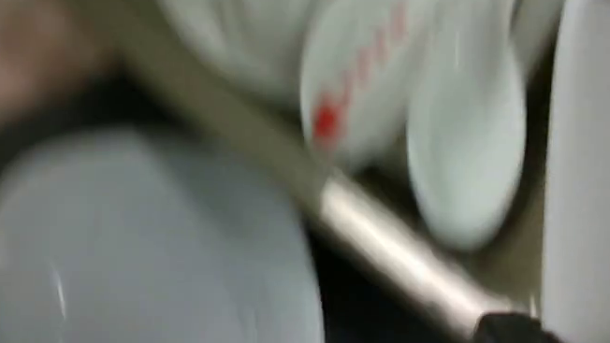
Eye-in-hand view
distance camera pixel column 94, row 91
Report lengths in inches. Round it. approximately 12 inches
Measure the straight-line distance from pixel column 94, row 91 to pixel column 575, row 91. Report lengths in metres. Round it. approximately 0.23 metres
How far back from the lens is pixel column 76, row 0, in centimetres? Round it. approximately 27 centimetres
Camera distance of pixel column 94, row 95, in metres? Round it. approximately 0.30 metres
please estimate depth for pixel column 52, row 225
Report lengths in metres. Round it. approximately 0.29 metres
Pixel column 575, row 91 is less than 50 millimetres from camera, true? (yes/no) no
